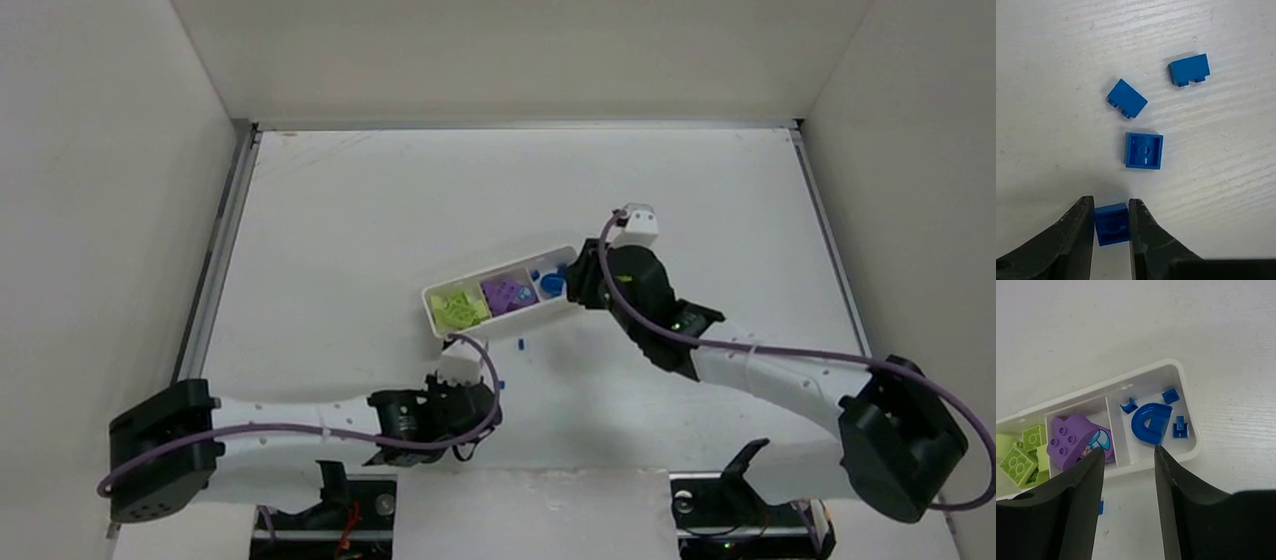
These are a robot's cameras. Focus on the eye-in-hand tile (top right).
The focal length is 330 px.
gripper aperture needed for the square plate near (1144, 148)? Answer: roughly 1.7 cm
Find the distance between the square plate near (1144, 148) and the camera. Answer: roughly 14.9 cm
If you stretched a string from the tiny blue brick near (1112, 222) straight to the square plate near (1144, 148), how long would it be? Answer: roughly 3.7 cm
